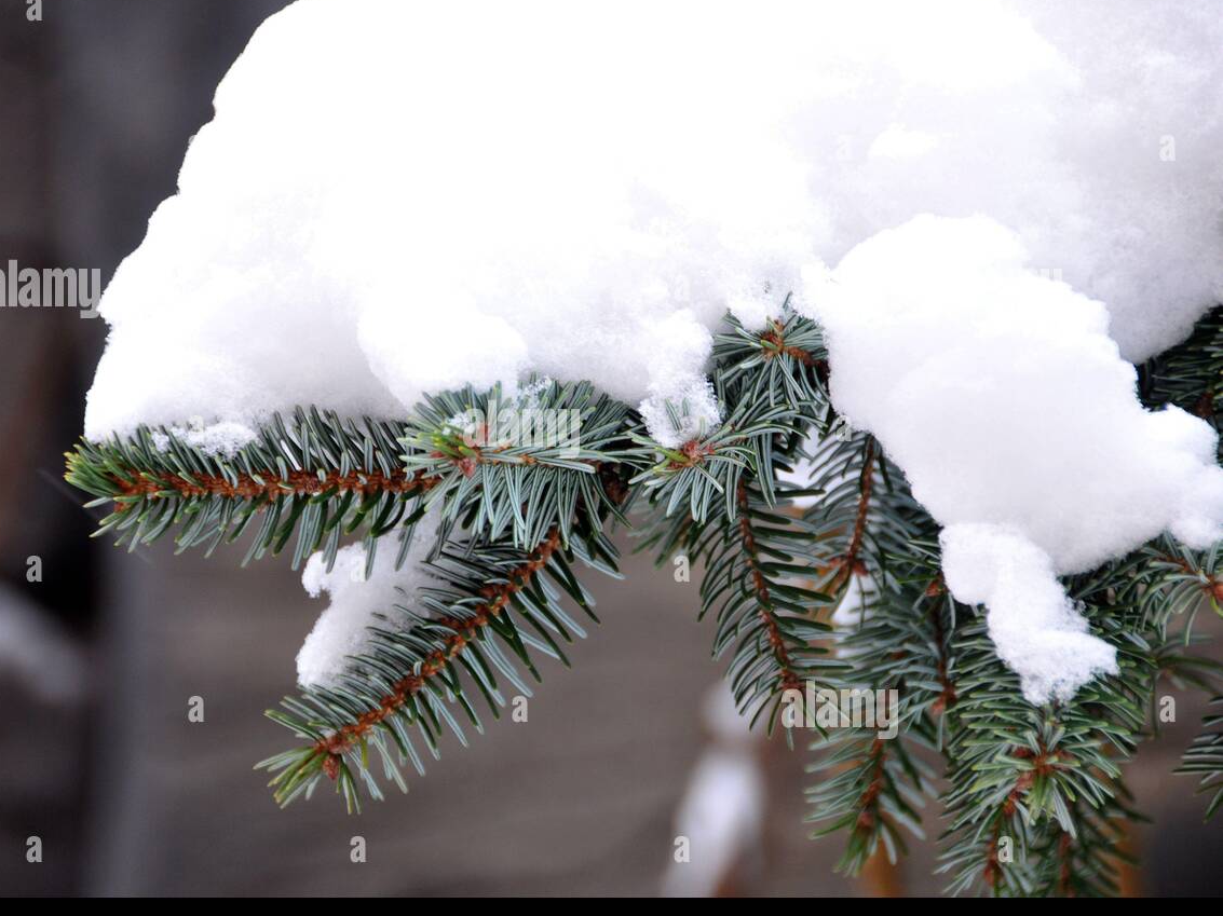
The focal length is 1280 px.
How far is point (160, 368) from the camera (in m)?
0.296
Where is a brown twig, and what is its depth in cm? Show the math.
Location: (437, 657)
Opposite edges: (323, 766), (558, 539)
Apparent size = √((558 − 323)² + (766 − 539)²) = 327 px
Real size ≈ 8.1 cm
Distance = focal length × real size ÷ apparent size = 1280 × 8.1 ÷ 327 = 31.7 cm
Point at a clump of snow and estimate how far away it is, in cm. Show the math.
Location: (361, 598)
Opposite edges: (297, 681), (429, 514)
Apparent size = √((429 − 297)² + (681 − 514)²) = 213 px
Real size ≈ 5.5 cm
Distance = focal length × real size ÷ apparent size = 1280 × 5.5 ÷ 213 = 33.1 cm
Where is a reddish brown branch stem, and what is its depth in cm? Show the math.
Location: (276, 484)
Opposite edges: (119, 484), (436, 481)
Apparent size = √((436 − 119)² + (484 − 481)²) = 317 px
Real size ≈ 7.4 cm
Distance = focal length × real size ÷ apparent size = 1280 × 7.4 ÷ 317 = 29.9 cm
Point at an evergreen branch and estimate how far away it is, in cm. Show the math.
Location: (436, 666)
Opposite edges: (273, 792), (601, 536)
Apparent size = √((601 − 273)² + (792 − 536)²) = 416 px
Real size ≈ 10.2 cm
Distance = focal length × real size ÷ apparent size = 1280 × 10.2 ÷ 416 = 31.4 cm
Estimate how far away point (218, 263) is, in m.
0.306
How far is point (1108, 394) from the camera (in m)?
0.272
